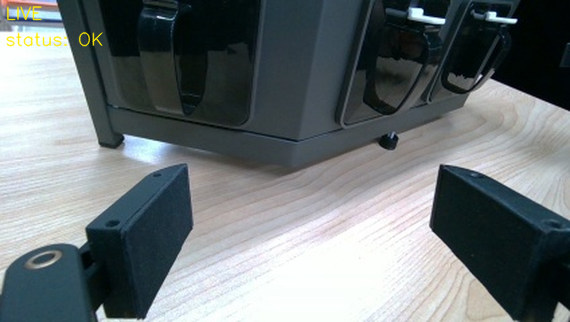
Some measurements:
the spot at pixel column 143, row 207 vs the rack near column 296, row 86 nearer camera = spot at pixel column 143, row 207
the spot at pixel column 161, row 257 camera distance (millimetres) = 78
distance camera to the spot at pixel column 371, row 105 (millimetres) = 185
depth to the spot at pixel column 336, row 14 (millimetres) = 135
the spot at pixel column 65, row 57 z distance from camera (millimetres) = 292
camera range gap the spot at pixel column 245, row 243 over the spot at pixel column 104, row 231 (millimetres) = 91
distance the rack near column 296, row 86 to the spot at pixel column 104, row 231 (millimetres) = 113
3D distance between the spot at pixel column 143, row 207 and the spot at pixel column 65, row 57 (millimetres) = 313
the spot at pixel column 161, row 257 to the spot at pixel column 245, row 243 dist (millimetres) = 77
